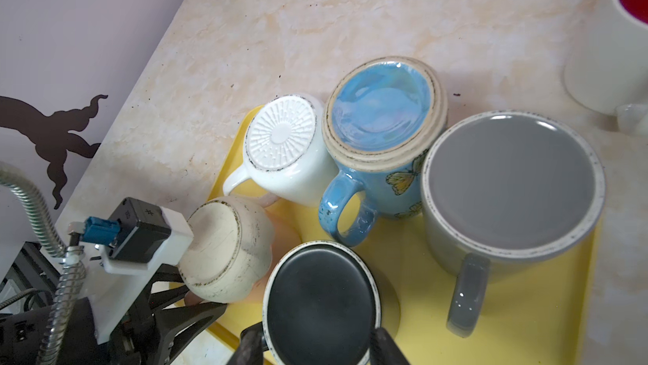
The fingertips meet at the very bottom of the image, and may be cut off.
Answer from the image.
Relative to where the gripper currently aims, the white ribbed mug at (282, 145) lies 25 millimeters to the left and 19 millimeters up.
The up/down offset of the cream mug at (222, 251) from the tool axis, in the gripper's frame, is 47 millimeters down.
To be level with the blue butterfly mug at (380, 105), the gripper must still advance 118 millimeters.
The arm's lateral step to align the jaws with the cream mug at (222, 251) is 72 millimeters to the left.
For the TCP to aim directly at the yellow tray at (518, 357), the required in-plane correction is 150 millimeters to the right and 97 millimeters down.
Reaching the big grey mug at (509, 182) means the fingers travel 99 millimeters to the right, 33 millimeters up and 56 millimeters forward.
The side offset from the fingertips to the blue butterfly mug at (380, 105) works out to 46 millimeters to the right.
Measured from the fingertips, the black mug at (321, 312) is 74 millimeters away.
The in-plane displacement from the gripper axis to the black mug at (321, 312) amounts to 6 millimeters to the right and 49 millimeters down.
